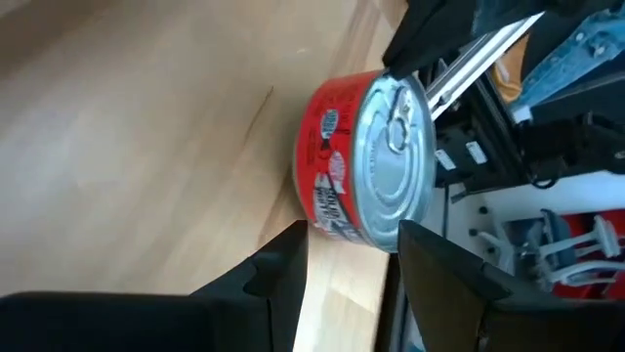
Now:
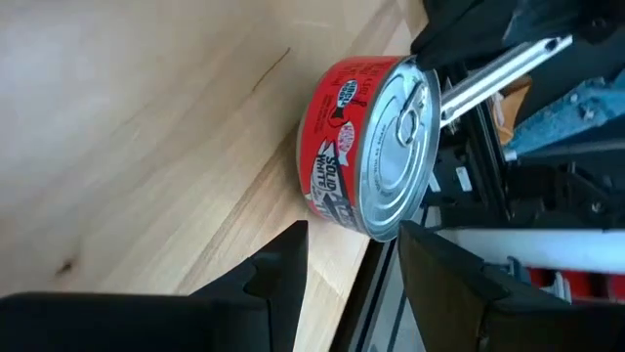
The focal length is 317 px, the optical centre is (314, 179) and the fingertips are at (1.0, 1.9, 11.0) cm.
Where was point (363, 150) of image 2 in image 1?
[356, 175]
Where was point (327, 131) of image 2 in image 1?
[319, 164]
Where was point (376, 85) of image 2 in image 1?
[355, 110]
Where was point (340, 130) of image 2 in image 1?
[330, 161]
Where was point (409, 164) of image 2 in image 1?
[409, 169]
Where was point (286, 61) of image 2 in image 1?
[272, 98]
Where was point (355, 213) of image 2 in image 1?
[363, 234]
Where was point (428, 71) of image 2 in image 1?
[406, 77]
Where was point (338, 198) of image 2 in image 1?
[344, 224]
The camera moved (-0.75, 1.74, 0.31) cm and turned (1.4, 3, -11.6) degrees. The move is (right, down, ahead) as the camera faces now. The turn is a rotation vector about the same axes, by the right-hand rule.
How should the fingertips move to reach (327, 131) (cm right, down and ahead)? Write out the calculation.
Same point in image 1: (319, 164)
Lens distortion: small
Corrected for the turn = (319, 164) rotated by (-1.4, -3, 11.6) degrees = (305, 171)
Disparity in y = 171 - 131 = 40 px
Pixels from centre = 171 - 179 = -8 px
Depth = (focal length × move down - pixels from centre × move ahead) / disparity = (317 × 1.74 - (-8) × 0.31) / 40 = (551.58 - (-2.48)) / 40 = 554.06 / 40 = 13.9 cm
Right of the camera = (x - centre x) × depth / focal length = (327 - 314) × 13.9 / 317 = 0.6 cm
Down from the camera = (y - centre y) × depth / focal length = (131 - 179) × 13.9 / 317 = -2.1 cm
Offset = (right, down, depth) - fingertips = (0.6, -2.1, 13.9) - (1.0, 1.9, 11.0) = (-0.4, -4.0, 2.9) cm
Between the fingers? no
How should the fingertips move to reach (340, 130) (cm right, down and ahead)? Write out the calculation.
Same point in image 1: (330, 161)
Lens distortion: small
Corrected for the turn = (330, 161) rotated by (-1.4, -3, 11.6) degrees = (316, 171)
Disparity in y = 171 - 130 = 41 px
Pixels from centre = 171 - 179 = -8 px
Depth = (focal length × move down - pixels from centre × move ahead) / disparity = (317 × 1.74 - (-8) × 0.31) / 41 = (551.58 - (-2.48)) / 41 = 554.06 / 41 = 13.5 cm
Right of the camera = (x - centre x) × depth / focal length = (340 - 314) × 13.5 / 317 = 1.1 cm
Down from the camera = (y - centre y) × depth / focal length = (130 - 179) × 13.5 / 317 = -2.1 cm
Offset = (right, down, depth) - fingertips = (1.1, -2.1, 13.5) - (1.0, 1.9, 11.0) = (0.1, -4.0, 2.5) cm
Between the fingers? no
